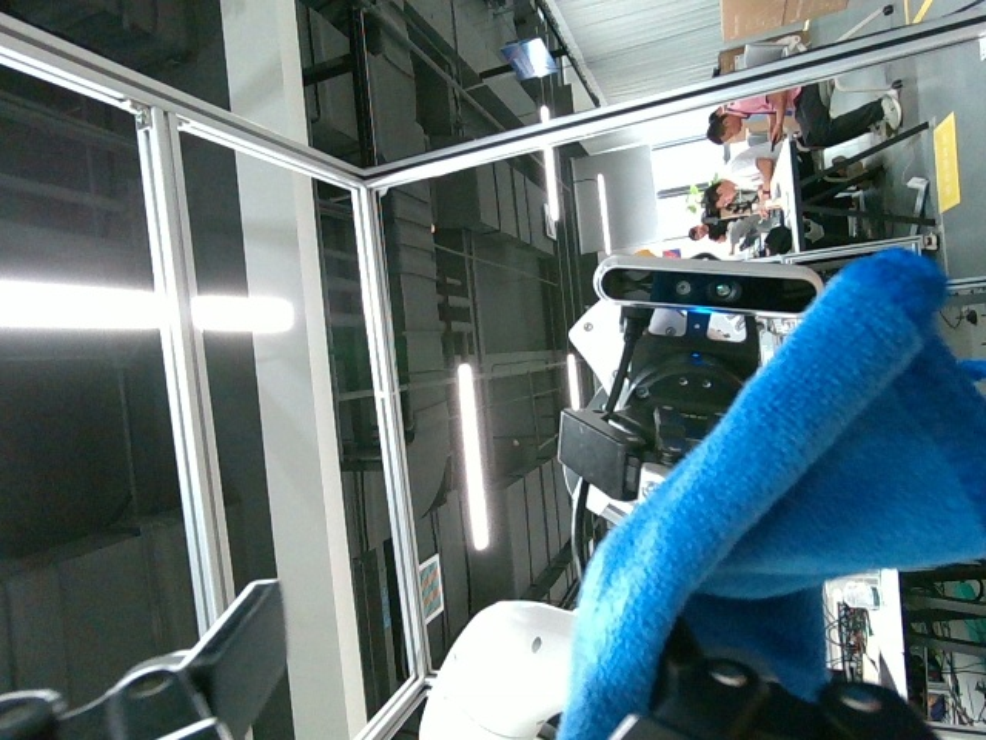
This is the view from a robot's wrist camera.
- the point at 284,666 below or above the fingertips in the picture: below
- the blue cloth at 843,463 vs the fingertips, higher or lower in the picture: higher
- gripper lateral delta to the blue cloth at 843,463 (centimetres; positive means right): 7.3
